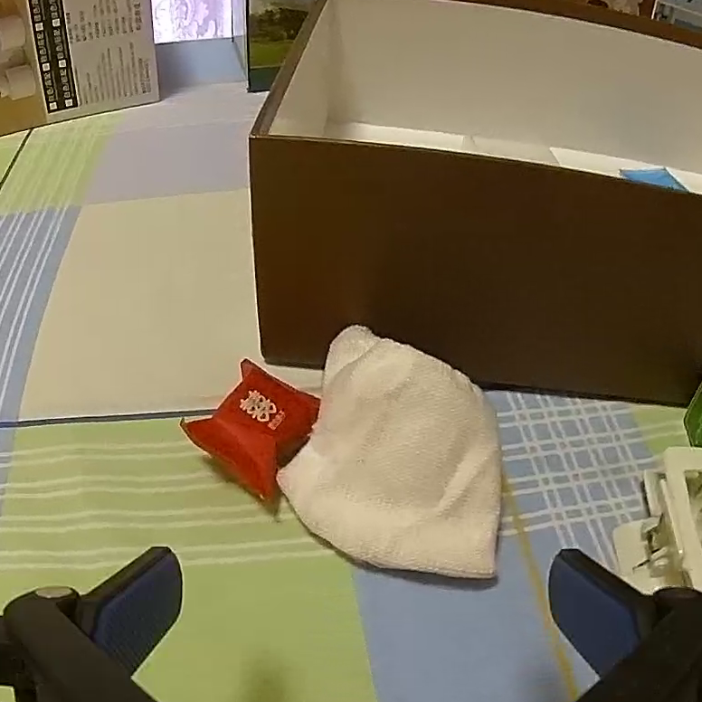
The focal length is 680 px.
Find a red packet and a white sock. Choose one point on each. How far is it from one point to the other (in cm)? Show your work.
Red packet: pixel (253, 425), depth ≈ 26.3 cm
White sock: pixel (403, 469), depth ≈ 24.2 cm
Offset across the image ≈ 6.0 cm
Depth offset = 26.3 − 24.2 = 2.1 cm
Distance = √(offset across the image² + depth offset²) = √(6.0² + 2.1²) = 6.4 cm
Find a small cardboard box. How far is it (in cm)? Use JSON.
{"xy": [42, 36], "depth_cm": 39.9}
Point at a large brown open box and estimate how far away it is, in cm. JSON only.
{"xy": [565, 289], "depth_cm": 26.2}
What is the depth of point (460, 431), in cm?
24.1
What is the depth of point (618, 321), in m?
0.272
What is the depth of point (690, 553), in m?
0.228
